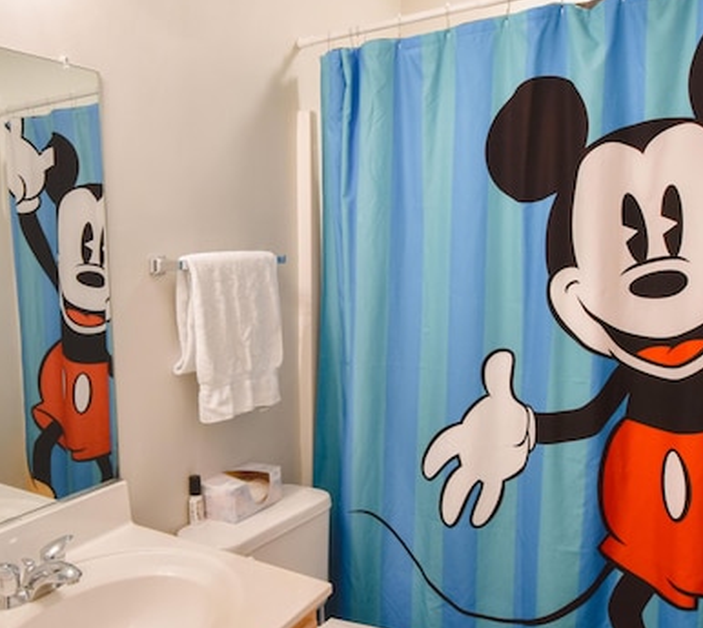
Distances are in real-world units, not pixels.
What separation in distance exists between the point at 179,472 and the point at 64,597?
509 mm

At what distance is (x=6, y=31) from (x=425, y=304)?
1.10m

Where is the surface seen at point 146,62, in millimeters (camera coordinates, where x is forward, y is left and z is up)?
(1616, 469, 585)

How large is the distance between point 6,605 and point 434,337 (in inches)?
44.2

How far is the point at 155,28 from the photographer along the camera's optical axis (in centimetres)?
163

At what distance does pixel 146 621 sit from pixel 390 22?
1574 mm

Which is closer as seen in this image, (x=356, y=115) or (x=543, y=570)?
(x=543, y=570)

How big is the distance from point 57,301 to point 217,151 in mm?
596

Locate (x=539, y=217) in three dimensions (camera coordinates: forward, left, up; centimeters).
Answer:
(158, -48, 24)

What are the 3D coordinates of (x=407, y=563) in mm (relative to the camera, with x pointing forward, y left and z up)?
(1882, -172, -753)

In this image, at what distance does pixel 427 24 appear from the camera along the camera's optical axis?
7.52 ft

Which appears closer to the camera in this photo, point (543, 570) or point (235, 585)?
point (235, 585)

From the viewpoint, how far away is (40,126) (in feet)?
4.63

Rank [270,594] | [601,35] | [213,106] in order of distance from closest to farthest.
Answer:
[270,594]
[601,35]
[213,106]

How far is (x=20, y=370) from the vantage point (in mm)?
1392

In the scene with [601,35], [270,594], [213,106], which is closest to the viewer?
[270,594]

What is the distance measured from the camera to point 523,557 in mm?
1656

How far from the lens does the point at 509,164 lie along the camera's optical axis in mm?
1627

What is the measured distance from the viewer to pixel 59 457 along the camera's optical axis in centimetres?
145

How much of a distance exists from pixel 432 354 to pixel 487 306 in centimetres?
21

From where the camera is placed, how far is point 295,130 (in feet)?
6.69

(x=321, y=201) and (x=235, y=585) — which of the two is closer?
(x=235, y=585)

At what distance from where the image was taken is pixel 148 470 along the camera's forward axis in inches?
64.9
